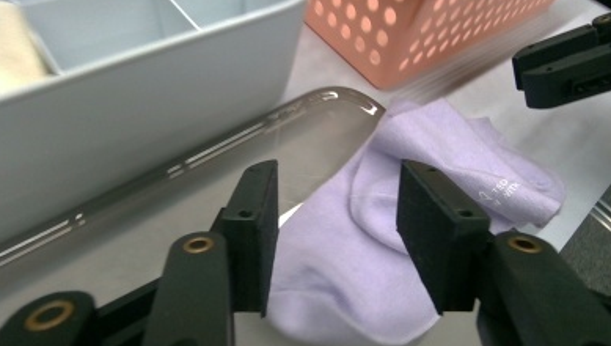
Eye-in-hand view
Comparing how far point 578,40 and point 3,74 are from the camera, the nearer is point 3,74.
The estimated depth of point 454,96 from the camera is 25.6 centimeters.
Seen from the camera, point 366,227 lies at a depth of 17.2 centimeters.
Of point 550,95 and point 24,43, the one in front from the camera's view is point 24,43.
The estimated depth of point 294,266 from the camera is 16.0 centimeters.
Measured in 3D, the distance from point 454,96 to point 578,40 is 8.0 centimeters.
